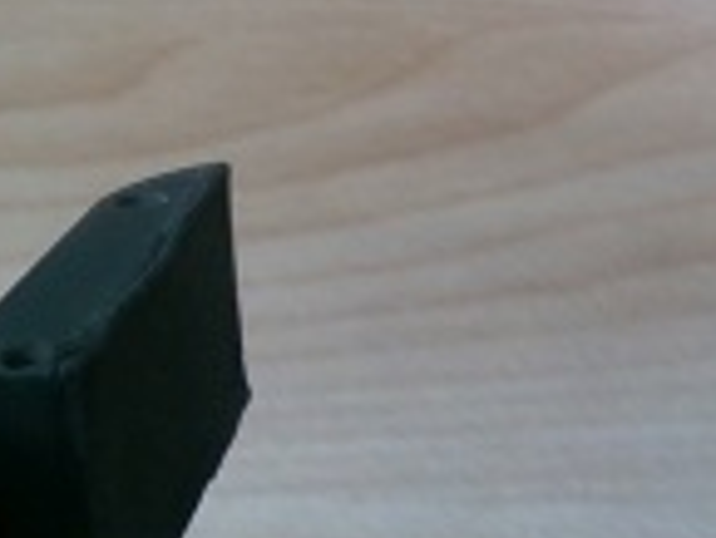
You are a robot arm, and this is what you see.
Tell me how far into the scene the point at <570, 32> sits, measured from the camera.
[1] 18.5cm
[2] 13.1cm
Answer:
1
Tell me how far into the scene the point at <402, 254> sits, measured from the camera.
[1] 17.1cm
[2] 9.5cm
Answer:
1
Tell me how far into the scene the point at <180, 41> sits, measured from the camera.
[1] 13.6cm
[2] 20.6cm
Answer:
2
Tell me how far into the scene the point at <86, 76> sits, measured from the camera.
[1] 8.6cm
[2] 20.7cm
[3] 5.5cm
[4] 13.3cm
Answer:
2
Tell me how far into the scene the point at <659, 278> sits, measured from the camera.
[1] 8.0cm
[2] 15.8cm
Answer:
2
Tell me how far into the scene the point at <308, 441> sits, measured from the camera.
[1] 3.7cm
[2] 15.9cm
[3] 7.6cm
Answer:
2
